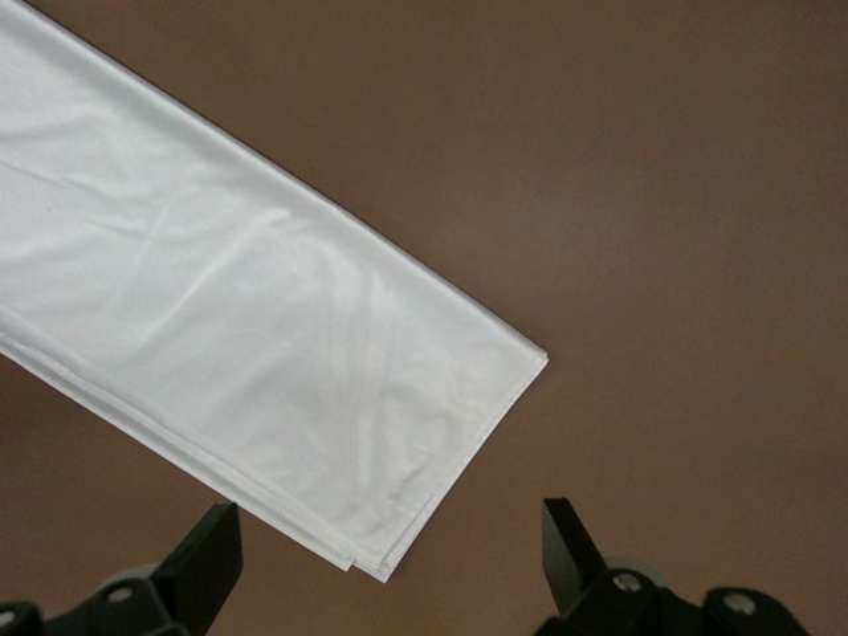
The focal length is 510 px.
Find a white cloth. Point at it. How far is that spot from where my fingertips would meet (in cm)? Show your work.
Where the fingertips would meet: at (393, 506), depth ≈ 16.4 cm
White cloth: at (190, 292), depth ≈ 58.5 cm
Forward = object depth − fingertip depth = 58.5 − 16.4 = 42.1 cm
Right of the fingertips ≈ -26.1 cm
Down from the fingertips ≈ -9.2 cm
Straight-line distance = √(forward² + right² + down²) = √(42.1² + (-26.1)² + (-9.2)²) = 50.4 cm
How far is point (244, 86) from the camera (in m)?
0.564
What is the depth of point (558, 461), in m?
0.598
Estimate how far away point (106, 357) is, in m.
0.593
